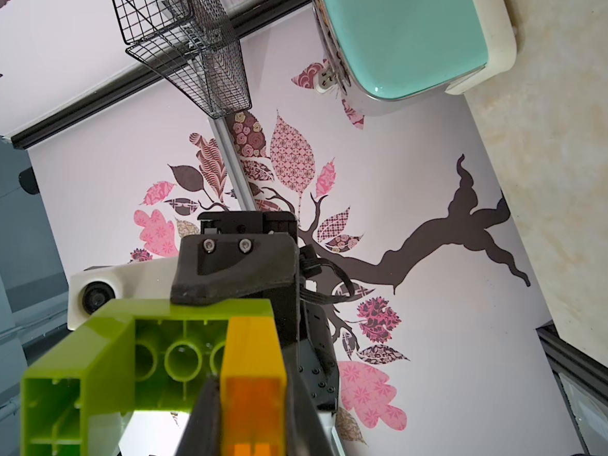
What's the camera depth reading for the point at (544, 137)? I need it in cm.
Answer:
That's 48.6 cm.
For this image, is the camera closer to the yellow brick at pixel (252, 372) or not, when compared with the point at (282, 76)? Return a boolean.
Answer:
true
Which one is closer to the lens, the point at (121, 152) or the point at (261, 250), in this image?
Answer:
The nearer one is the point at (261, 250).
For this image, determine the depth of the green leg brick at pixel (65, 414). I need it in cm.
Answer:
Estimated at 8.4 cm.
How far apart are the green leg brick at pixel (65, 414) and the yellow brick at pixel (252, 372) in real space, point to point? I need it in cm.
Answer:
About 5.1 cm.
